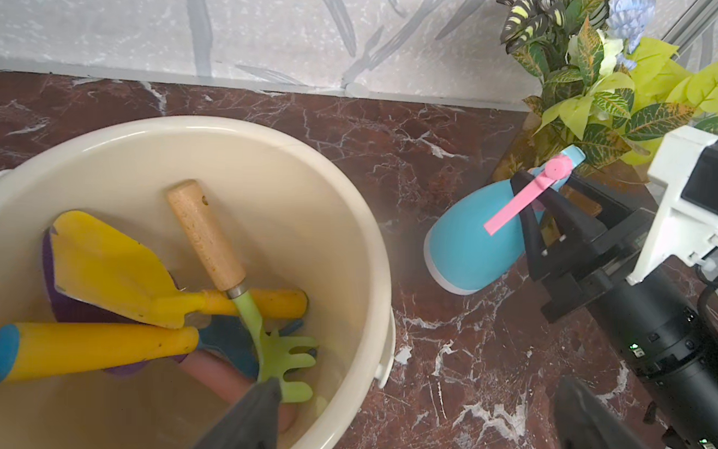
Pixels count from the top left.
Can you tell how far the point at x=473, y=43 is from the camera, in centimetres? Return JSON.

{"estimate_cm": 57.3}

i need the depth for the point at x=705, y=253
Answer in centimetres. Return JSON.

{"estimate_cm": 19.2}

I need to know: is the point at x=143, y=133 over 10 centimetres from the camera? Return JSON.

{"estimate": true}

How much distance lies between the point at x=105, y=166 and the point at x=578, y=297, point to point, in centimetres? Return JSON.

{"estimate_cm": 31.0}

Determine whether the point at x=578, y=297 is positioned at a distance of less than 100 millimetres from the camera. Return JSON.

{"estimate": false}

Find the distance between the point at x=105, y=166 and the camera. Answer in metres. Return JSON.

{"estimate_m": 0.249}

